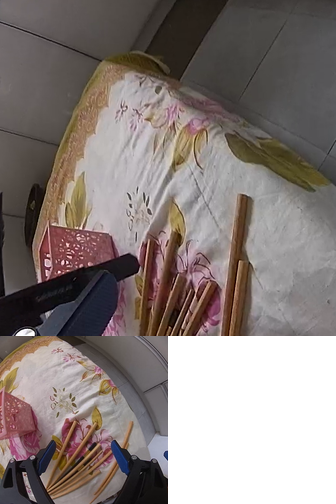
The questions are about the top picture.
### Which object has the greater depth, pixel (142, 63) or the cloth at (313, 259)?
pixel (142, 63)

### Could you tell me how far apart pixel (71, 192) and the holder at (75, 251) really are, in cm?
26.3 cm

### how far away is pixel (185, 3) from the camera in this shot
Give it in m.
1.126 m

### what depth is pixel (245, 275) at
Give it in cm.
21.7 cm

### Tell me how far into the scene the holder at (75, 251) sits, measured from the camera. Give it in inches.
14.8 in

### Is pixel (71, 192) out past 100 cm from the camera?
no

